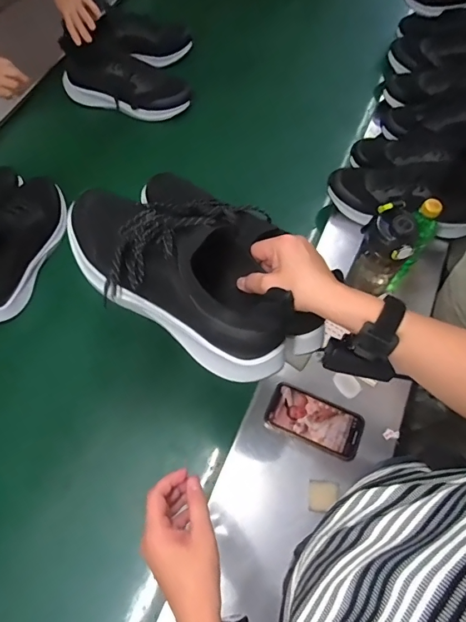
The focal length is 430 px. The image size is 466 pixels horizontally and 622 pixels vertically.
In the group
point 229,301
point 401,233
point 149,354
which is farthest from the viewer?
point 149,354

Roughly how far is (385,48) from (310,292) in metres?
1.037

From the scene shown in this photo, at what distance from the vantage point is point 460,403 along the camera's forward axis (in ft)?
1.305

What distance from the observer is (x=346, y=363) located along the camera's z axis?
450mm

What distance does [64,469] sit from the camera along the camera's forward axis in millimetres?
764

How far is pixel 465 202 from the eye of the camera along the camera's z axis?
32.55 inches

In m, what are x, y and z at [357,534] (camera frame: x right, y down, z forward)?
(0.097, 0.175, 0.339)

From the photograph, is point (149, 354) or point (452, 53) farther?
point (452, 53)

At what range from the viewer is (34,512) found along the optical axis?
74.9 cm

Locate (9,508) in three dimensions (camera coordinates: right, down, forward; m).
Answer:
(-0.386, 0.342, 0.748)

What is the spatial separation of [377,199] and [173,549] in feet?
2.334

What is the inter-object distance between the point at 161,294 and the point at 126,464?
0.444 m

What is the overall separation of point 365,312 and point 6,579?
2.436 ft

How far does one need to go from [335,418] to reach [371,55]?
998 millimetres

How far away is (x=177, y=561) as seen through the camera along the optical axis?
38.7 cm

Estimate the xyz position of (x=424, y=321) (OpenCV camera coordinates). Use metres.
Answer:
(0.174, 0.009, 0.393)

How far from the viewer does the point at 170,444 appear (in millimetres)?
770

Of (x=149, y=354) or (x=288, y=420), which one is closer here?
(x=288, y=420)

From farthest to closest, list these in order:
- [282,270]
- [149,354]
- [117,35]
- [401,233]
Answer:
[117,35]
[149,354]
[401,233]
[282,270]

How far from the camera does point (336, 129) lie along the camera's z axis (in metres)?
1.211

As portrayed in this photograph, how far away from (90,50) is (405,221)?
0.814 m

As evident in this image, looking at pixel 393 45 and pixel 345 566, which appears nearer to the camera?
pixel 345 566

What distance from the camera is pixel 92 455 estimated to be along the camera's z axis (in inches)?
30.34
